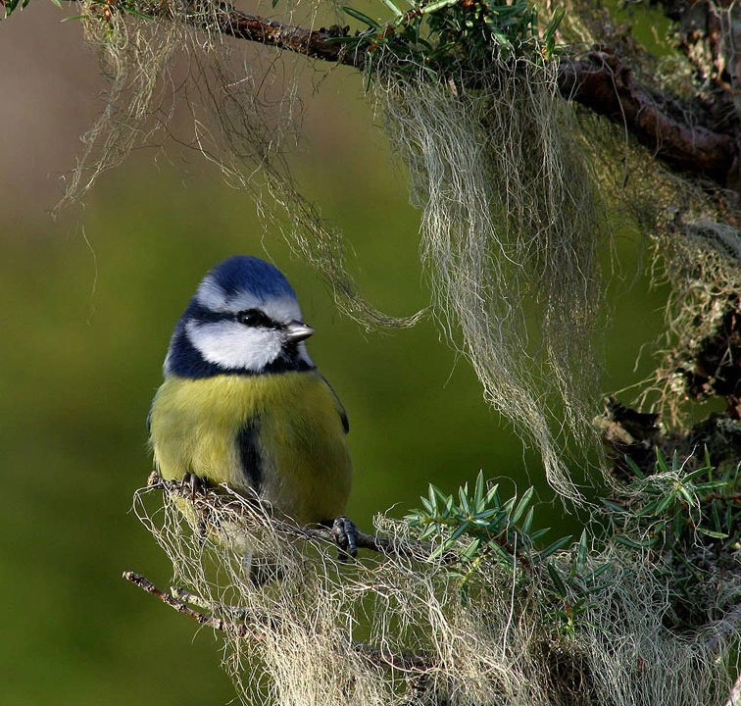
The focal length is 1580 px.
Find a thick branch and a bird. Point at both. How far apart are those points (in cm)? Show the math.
Thick branch: at (571, 79), depth ≈ 38.5 cm
Bird: at (253, 402), depth ≈ 43.1 cm
Offset in the image plane ≈ 11.4 cm
Depth offset = 43.1 - 38.5 = 4.6 cm
Total distance = √(offset in the image plane² + depth offset²) = √(11.4² + 4.6²) = 12.3 cm
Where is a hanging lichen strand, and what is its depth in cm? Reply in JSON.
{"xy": [506, 226], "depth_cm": 38.0}
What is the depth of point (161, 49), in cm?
36.6
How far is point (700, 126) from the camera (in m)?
0.416
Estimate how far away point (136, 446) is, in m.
0.481
